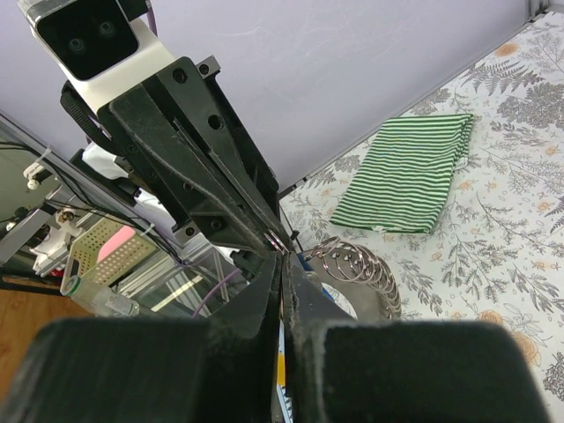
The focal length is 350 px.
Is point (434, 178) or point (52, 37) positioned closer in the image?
point (52, 37)

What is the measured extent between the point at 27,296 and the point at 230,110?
7.942 feet

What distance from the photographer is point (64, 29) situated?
0.167 m

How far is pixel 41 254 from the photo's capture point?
1.236 m

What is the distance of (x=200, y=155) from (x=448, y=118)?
0.612m

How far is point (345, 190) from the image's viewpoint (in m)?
0.715

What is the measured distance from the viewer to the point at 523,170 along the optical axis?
0.537 m

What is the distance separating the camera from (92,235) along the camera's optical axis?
113.0 cm

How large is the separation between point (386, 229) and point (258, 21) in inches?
17.65

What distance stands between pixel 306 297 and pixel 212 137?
0.118 meters

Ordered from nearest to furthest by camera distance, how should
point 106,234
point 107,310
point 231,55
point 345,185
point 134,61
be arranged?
1. point 134,61
2. point 231,55
3. point 345,185
4. point 107,310
5. point 106,234

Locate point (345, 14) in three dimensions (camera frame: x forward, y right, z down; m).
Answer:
(0.672, 0.118, -0.395)

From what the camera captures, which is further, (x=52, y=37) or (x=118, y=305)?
(x=118, y=305)

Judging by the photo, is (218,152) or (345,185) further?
(345,185)

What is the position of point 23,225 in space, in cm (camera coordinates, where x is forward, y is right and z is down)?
(68.0, -52.2, 1.9)

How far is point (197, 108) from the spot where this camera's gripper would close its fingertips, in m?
0.097

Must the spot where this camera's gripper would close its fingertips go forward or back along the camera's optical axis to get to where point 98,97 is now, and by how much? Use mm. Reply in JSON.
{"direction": "forward", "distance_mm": 47}

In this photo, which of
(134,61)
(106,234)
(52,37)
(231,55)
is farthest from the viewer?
(106,234)

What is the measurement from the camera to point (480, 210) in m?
0.535

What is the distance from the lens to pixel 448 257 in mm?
517

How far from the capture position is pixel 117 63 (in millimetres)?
196

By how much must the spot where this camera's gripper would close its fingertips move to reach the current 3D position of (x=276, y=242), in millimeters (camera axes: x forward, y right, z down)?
(13, -3, -6)

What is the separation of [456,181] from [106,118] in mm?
560

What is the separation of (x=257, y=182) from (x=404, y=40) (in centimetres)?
68.0

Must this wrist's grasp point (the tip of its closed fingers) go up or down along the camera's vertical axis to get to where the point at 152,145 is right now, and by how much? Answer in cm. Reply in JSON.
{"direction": "up", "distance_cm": 5.5}

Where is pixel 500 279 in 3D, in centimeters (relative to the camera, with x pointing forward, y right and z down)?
(46.2, 29.1, 8.7)

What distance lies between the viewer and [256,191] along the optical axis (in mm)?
171
